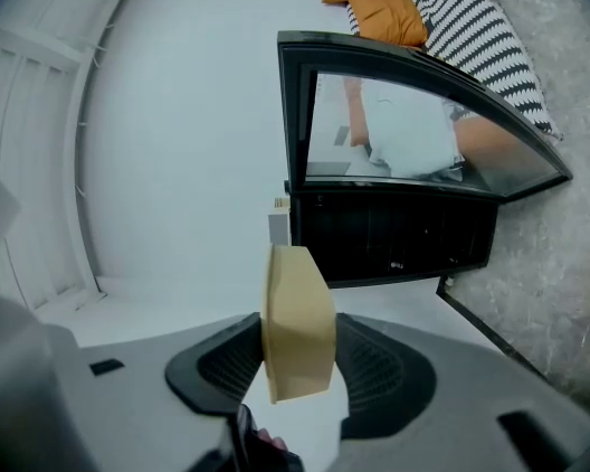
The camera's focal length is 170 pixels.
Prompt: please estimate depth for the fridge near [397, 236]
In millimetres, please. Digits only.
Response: 751

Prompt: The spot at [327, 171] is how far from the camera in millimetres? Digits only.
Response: 414

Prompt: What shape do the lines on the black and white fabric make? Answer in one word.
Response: Zigzag

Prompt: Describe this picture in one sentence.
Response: A sideways view shows a gripper holding a cream cup near a black fridge-like cabinet with its glass door open, with patterned and orange fabric on a grey floor beyond.

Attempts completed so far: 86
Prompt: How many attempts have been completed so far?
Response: 86 attempts

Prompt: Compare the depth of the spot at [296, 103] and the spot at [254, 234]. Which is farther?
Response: spot at [254, 234]

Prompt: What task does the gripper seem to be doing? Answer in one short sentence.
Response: It seems to be moving a cream cup to or from an open black cabinet.

